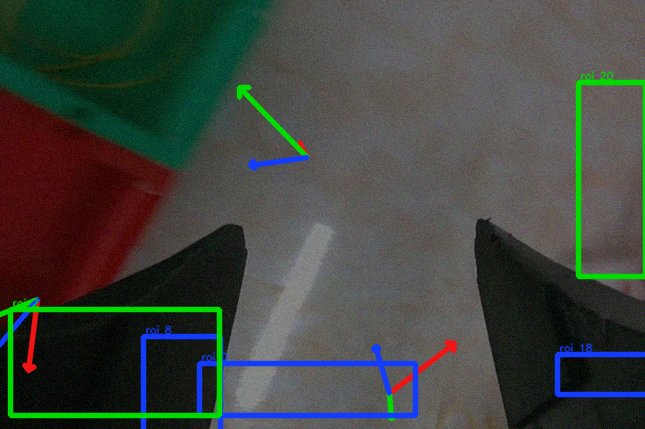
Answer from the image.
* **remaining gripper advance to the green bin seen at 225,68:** 135 mm.
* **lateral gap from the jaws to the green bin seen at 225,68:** 77 mm left.
